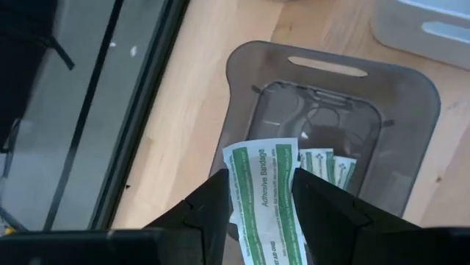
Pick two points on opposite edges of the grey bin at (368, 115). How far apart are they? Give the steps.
Physical span ≈ 18.1 cm
Edges: (229, 103), (427, 147)
Apparent span = sqrt((427 - 229)^2 + (147 - 103)^2) = 203 px
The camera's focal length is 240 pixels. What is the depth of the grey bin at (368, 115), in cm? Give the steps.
Distance = focal length * physical span / apparent span = 240 * 18.1 / 203 = 21.4 cm
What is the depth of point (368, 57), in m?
0.214
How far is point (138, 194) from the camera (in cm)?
29.5
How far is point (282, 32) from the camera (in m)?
0.239
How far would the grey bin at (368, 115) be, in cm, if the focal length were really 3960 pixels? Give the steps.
Distance = focal length * physical span / apparent span = 3960 * 18.1 / 203 = 353.1 cm
